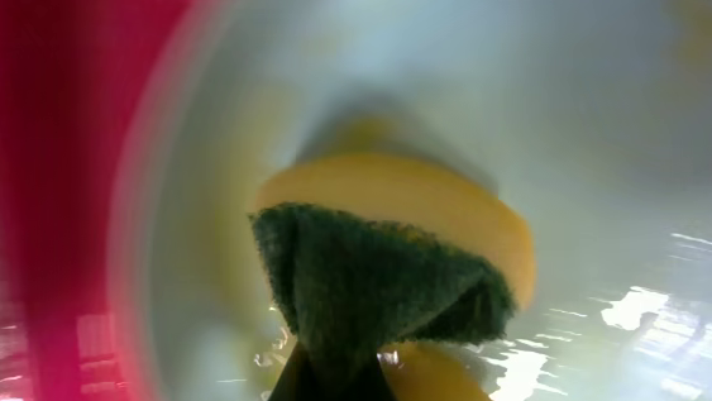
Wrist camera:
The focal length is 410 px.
(1) Please tell me the depth of pixel column 116, row 211 as seen from the camera.
[1] 9 centimeters
[2] 16 centimeters
[3] 29 centimeters
Solution: [1]
(2) How far back from the lens is pixel column 286, row 65?
[1] 15 centimeters
[2] 8 centimeters
Solution: [2]
(3) Tell me the distance from the camera to pixel column 253, row 19.
[1] 8 centimeters
[2] 17 centimeters
Solution: [1]
(4) Give me the depth of pixel column 1, row 211.
[1] 4 centimeters
[2] 19 centimeters
[3] 9 centimeters
[4] 41 centimeters
Solution: [3]
(5) please estimate depth for pixel column 467, row 228
[1] 6 centimeters
[2] 4 centimeters
[3] 9 centimeters
Solution: [3]
(6) I'd like the distance from the camera to pixel column 688, row 222.
[1] 6 centimeters
[2] 16 centimeters
[3] 10 centimeters
Solution: [3]
(7) From pixel column 688, row 222, how far is pixel column 116, row 211?
[1] 29 centimeters
[2] 13 centimeters
[3] 6 centimeters
[4] 62 centimeters
Solution: [2]
(8) How far into the scene is pixel column 109, row 168, counting from the camera?
[1] 17 centimeters
[2] 5 centimeters
[3] 9 centimeters
[4] 33 centimeters
Solution: [3]
